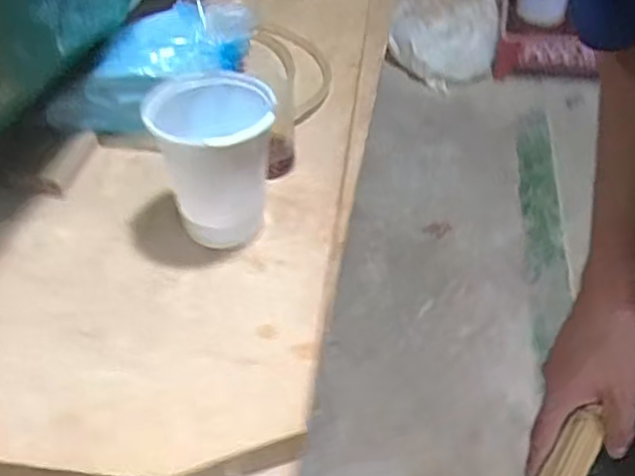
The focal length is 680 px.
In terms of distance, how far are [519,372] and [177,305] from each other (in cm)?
103.5

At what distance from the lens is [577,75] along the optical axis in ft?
7.268

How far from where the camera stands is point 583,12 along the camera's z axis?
1.387ft

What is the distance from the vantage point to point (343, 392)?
139.7 cm

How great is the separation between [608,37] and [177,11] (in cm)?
54.2

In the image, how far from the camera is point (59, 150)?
743 millimetres

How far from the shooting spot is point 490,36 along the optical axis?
2134 mm

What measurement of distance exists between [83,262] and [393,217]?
48.03 inches

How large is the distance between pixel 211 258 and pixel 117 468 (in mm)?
227

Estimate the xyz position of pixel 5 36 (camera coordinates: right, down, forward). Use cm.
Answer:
(-33.1, -21.4, 70.8)

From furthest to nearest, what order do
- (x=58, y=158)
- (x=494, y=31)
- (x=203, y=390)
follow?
(x=494, y=31) → (x=58, y=158) → (x=203, y=390)

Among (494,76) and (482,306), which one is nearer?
(482,306)

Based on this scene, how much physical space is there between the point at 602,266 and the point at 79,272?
455 millimetres

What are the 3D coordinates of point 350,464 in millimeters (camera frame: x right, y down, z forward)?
(61, 427, 1279)

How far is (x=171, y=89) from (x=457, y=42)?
1614mm

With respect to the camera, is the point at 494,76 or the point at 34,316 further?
the point at 494,76

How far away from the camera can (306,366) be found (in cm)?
55.3

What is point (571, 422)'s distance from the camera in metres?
0.561

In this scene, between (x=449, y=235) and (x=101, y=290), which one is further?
(x=449, y=235)

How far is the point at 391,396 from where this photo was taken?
140.5cm

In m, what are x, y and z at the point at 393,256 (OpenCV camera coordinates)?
(0.189, 0.046, 1.698)

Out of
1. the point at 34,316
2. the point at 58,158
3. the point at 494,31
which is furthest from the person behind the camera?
the point at 494,31

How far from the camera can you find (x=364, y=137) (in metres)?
0.851
